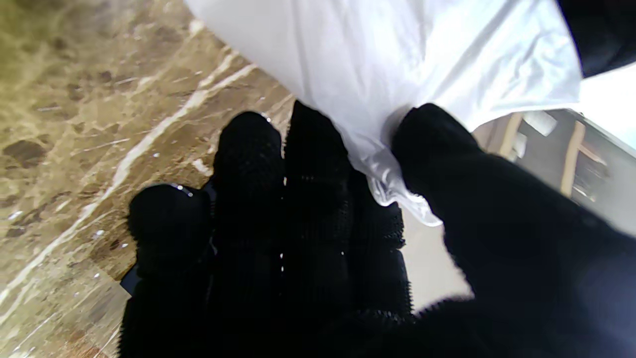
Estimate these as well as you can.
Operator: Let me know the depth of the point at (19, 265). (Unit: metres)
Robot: 0.114 metres
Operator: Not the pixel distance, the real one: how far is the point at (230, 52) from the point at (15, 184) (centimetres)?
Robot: 10.6 centimetres
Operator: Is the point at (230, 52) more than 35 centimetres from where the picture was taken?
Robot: No
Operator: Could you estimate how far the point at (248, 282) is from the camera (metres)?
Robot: 0.080 metres
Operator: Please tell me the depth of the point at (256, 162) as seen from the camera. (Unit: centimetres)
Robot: 7.9 centimetres
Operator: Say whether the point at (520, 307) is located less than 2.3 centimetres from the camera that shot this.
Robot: No
